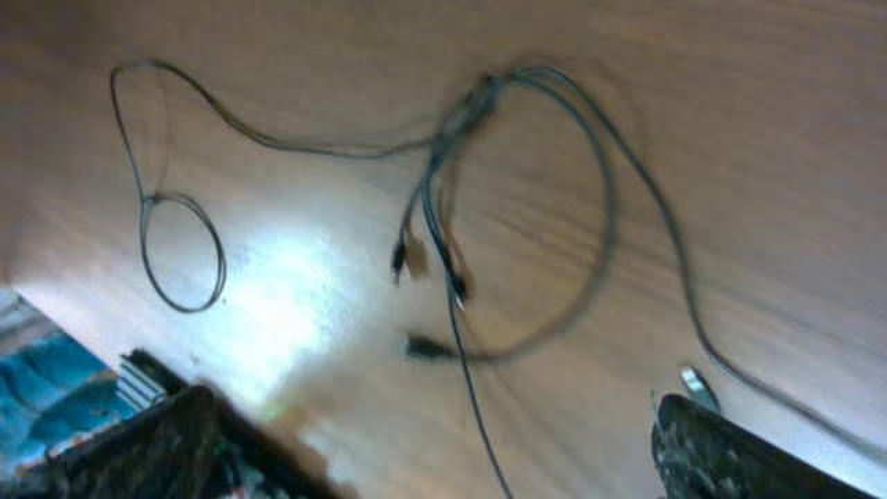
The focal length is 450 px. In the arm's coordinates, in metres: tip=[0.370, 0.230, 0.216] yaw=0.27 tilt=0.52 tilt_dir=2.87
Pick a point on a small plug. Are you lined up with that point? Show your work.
Small plug: at (420, 348)
Where the gripper would land: (594, 251)
Error right in the picture ≈ -0.130 m
Error up in the picture ≈ -0.093 m
Picture right, in the arm's axes = (cos(yaw), sin(yaw)) = (cos(0.27), sin(0.27)) = (0.964, 0.267)
Picture up, in the arm's axes = (-sin(yaw), cos(yaw)) = (-0.267, 0.964)
Move = error right × picture right + error up × picture up = -0.130 × (0.964, 0.267) + (-0.093) × (-0.267, 0.964) = (-0.100, -0.124) m
New position = tip + move = (0.370, 0.230) + (-0.100, -0.124) = (0.270, 0.106) m
Distance to move = √((-0.100)² + (-0.124)²) = 0.159 m
Lined up (within 0.02 m)? 0.159 ≥ 0.02, so no
